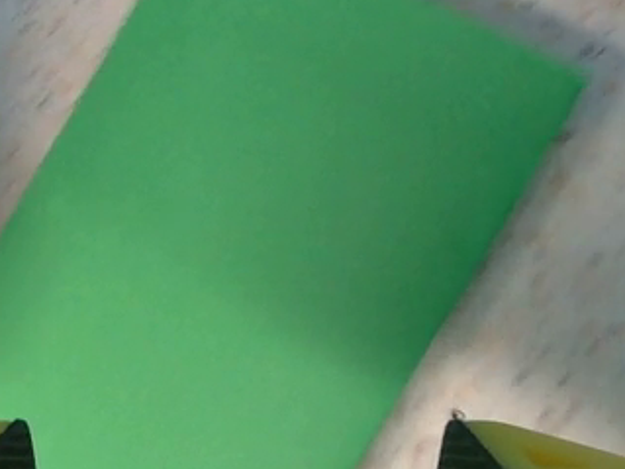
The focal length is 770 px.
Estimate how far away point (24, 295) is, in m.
0.18
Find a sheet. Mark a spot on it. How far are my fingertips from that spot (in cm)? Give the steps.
Where the fingertips would meet: pixel (235, 460), depth: about 9.3 cm
Sheet: pixel (261, 285), depth: about 16.6 cm
Forward = object depth - fingertip depth = 16.6 - 9.3 = 7.3 cm
Right of the fingertips: about 0.7 cm
Down from the fingertips: about -1.1 cm
Distance = sqrt(forward^2 + right^2 + down^2) = sqrt(7.3^2 + 0.7^2 + (-1.1)^2) = 7.4 cm
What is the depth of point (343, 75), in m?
0.17
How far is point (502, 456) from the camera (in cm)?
7.8
